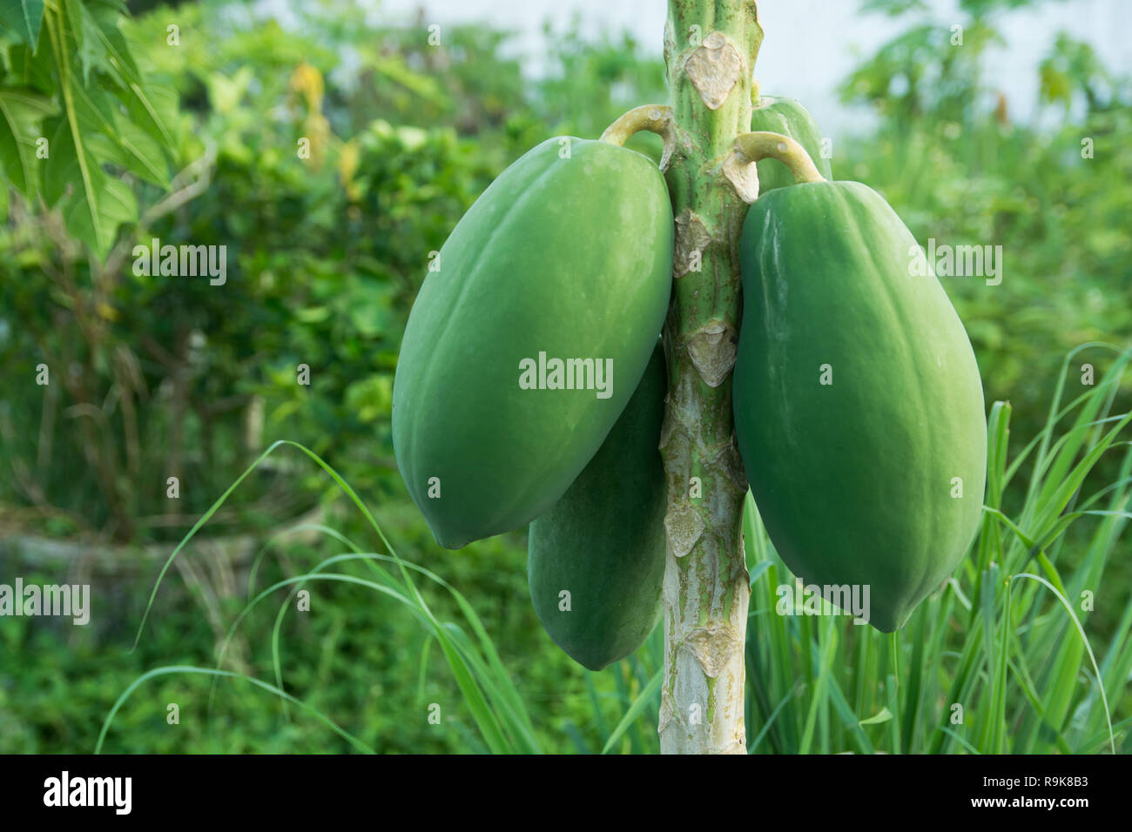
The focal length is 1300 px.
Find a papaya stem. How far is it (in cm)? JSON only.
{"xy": [779, 151], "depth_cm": 67.5}
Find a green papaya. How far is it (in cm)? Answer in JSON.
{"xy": [856, 399], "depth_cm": 62.6}
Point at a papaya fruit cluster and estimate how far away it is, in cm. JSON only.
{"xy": [596, 386], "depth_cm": 63.4}
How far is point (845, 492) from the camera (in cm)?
62.9
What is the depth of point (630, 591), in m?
0.781
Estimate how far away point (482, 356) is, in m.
0.627
